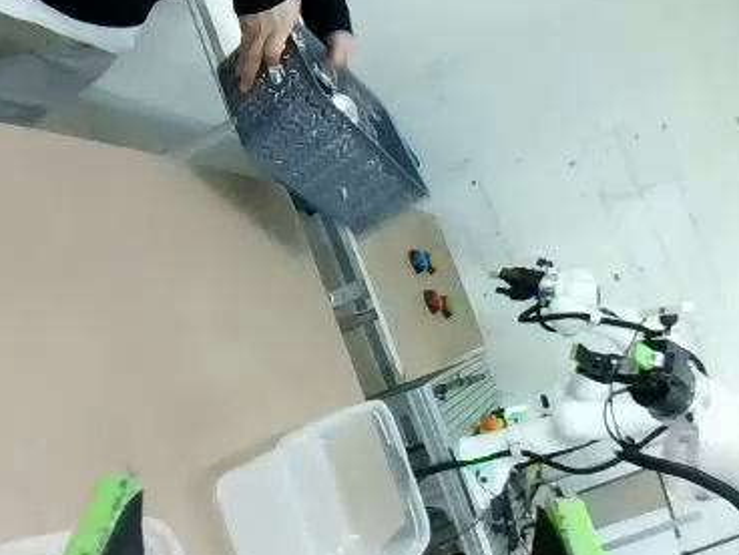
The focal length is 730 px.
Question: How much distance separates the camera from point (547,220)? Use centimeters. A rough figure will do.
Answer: 270

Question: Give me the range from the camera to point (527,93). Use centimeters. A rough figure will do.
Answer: 273

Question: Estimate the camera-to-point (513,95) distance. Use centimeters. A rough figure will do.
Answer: 274

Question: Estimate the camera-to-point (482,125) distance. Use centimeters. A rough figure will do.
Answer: 278

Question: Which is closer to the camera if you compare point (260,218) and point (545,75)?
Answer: point (260,218)

